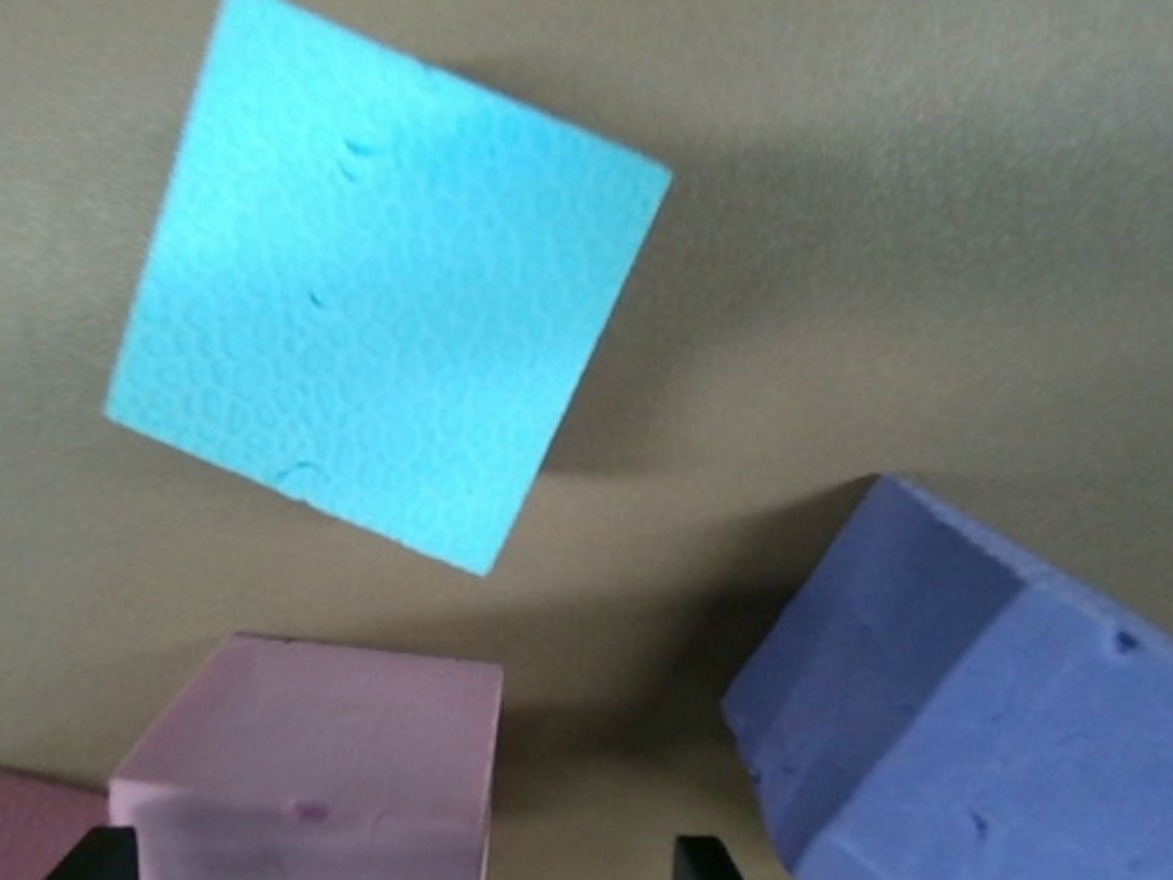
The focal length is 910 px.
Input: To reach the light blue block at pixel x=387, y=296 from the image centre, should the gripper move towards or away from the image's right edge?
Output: away from
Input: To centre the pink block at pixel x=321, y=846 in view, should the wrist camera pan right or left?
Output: left
